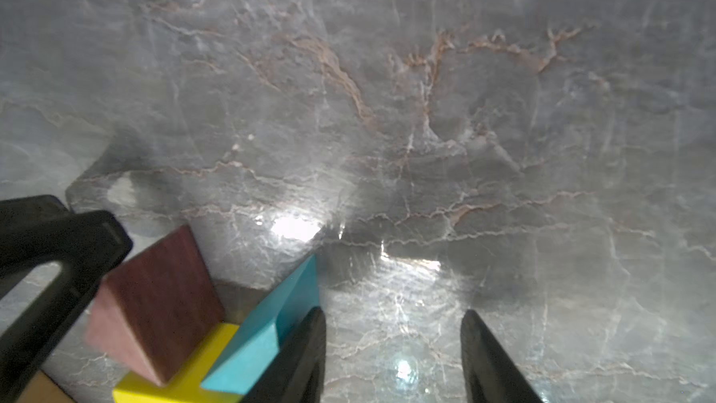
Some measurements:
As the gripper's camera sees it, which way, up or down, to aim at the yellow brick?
Down

